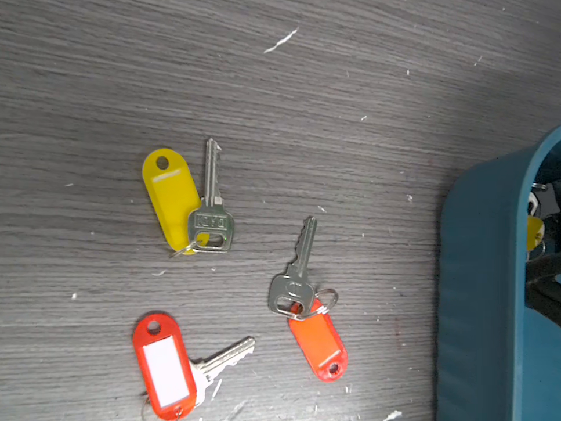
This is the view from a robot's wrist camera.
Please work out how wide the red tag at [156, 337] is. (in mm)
~22 millimeters
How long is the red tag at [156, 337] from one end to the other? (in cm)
~4.9 centimeters
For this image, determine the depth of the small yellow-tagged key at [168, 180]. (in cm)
~18.6 centimeters
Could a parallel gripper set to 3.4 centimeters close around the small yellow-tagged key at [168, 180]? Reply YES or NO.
YES
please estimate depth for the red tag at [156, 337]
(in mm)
~186 millimeters
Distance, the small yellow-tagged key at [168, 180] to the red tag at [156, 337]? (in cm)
~7.1 centimeters
